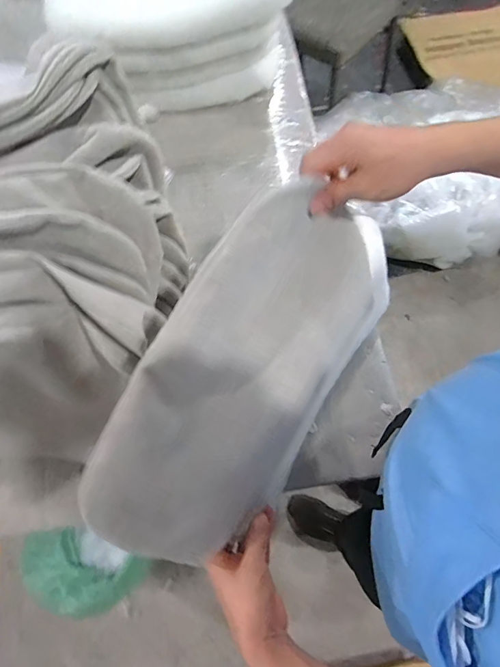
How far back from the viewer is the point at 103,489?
0.381 metres

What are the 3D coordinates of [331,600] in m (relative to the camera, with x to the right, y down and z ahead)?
(0.232, 0.759, 1.159)

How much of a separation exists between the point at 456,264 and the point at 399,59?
1.195 meters

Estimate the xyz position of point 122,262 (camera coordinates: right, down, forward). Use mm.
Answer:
(-156, -87, 500)

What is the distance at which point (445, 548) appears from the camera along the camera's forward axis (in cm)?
24.7

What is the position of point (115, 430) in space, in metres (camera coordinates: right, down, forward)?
(-0.126, 0.091, 0.383)

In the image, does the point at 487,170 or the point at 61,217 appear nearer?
the point at 487,170

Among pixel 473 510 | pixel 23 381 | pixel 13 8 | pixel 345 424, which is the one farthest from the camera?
pixel 13 8

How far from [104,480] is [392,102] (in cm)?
177.4

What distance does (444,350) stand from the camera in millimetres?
1463

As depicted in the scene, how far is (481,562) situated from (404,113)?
1739mm

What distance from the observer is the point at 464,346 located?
147.1cm

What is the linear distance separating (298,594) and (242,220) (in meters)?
1.167

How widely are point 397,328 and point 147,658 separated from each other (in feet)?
4.266

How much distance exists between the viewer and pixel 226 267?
38.5 cm

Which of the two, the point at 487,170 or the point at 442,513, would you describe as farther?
the point at 487,170

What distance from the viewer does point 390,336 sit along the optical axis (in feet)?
4.868

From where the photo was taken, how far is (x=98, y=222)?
1.508ft

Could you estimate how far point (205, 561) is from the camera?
0.466m

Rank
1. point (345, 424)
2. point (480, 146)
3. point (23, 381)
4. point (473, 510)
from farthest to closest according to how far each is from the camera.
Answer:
point (345, 424)
point (23, 381)
point (480, 146)
point (473, 510)

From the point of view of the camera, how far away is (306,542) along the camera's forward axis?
1244mm

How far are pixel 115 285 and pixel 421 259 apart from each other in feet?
4.224

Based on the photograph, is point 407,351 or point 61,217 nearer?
point 61,217
